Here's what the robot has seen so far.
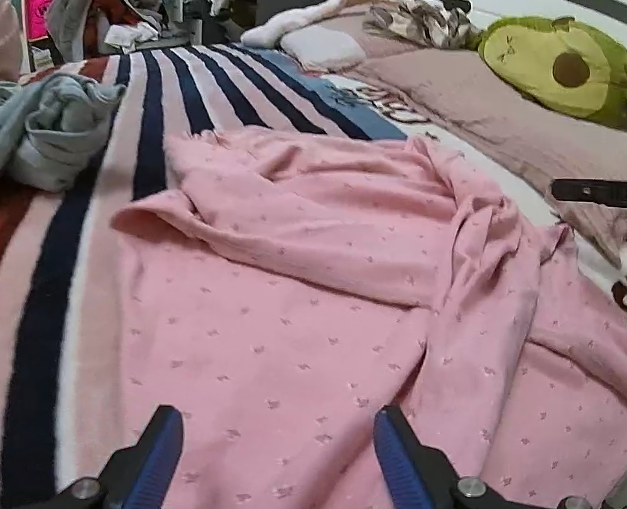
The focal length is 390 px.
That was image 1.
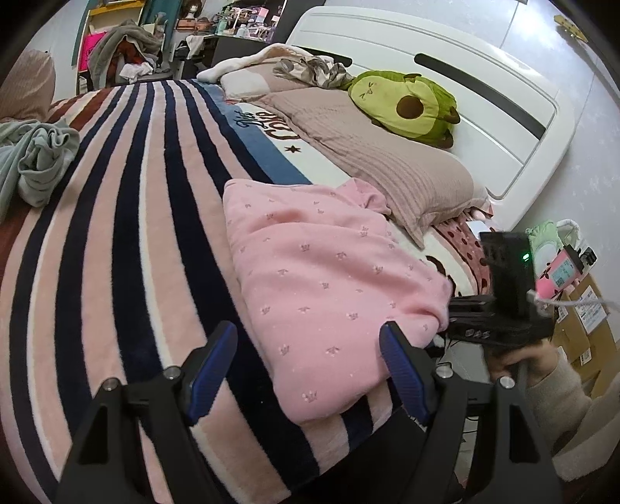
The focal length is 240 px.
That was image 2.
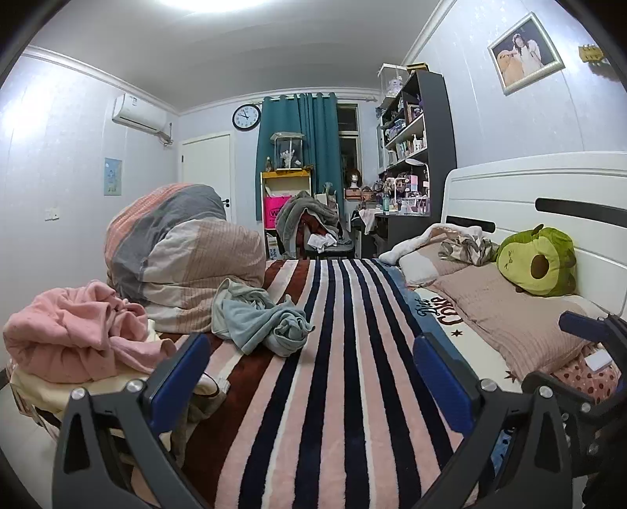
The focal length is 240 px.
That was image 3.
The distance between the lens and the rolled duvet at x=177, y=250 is 653 millimeters.
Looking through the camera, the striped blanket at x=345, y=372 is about 480 millimeters away.
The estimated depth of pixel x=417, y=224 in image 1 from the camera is 316 millimeters.
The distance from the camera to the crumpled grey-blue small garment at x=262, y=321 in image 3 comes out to 555 millimeters.
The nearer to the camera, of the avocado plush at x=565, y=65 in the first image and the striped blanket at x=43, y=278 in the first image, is the striped blanket.
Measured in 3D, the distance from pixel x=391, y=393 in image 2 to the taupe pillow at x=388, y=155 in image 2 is 394 millimeters.
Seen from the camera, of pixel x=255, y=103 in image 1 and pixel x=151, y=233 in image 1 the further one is pixel x=255, y=103 in image 1.
